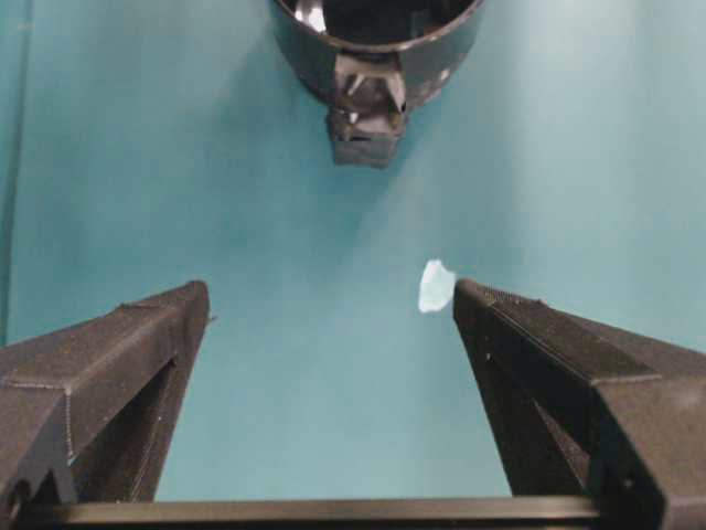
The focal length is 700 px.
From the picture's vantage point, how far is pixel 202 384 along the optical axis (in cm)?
23.5

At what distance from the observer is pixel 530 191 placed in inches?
9.52

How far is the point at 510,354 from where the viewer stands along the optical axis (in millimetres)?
131

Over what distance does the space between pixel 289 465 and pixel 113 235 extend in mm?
99

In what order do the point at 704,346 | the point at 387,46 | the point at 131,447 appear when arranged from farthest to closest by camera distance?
the point at 704,346, the point at 387,46, the point at 131,447

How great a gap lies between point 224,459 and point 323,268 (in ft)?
0.234

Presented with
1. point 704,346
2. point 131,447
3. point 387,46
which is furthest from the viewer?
point 704,346

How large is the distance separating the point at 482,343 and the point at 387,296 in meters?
0.092

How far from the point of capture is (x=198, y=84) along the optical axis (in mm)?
251

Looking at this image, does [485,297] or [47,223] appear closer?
[485,297]

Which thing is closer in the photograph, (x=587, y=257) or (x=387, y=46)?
(x=387, y=46)

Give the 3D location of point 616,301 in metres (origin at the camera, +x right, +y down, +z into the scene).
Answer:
(0.093, 0.014, 0.235)

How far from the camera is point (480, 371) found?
0.490ft

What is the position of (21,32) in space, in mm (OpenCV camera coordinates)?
(-117, -83, 255)

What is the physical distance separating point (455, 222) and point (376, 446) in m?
0.080

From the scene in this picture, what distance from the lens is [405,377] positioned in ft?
0.766

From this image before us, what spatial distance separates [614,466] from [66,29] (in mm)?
240

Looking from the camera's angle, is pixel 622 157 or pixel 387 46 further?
pixel 622 157

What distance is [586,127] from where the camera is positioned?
24.5cm

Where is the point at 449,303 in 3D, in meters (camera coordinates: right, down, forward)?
(0.037, 0.014, 0.237)

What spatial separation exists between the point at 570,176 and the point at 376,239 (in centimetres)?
7.1

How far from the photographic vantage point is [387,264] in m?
0.239

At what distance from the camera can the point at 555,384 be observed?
11.1 centimetres
